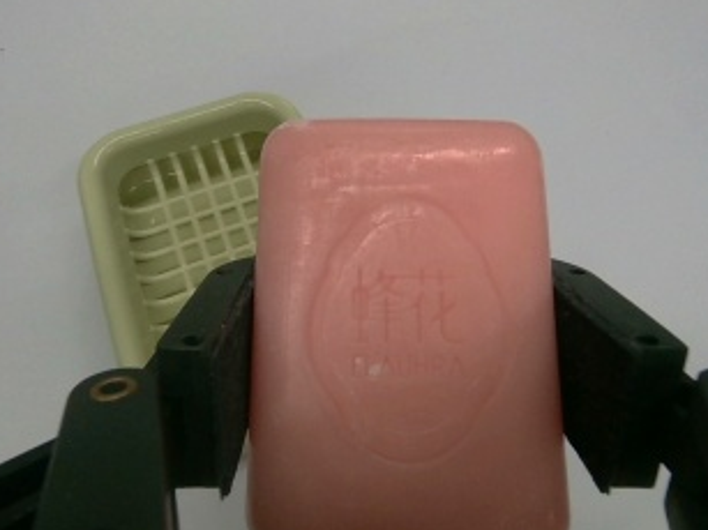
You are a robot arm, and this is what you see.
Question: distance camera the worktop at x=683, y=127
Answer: approx. 23.5 centimetres

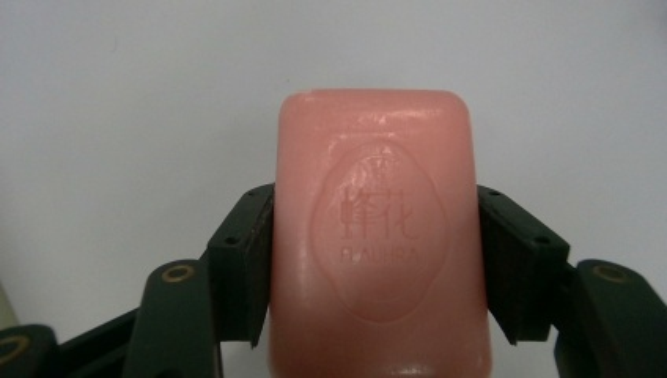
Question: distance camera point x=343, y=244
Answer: approx. 7.2 centimetres

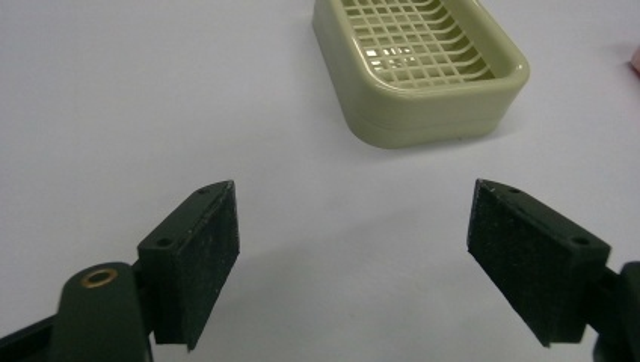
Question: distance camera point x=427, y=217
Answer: approx. 14.2 centimetres

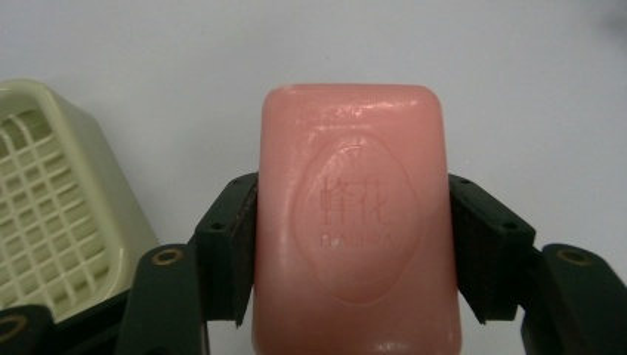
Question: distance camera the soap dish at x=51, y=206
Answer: approx. 14.7 centimetres

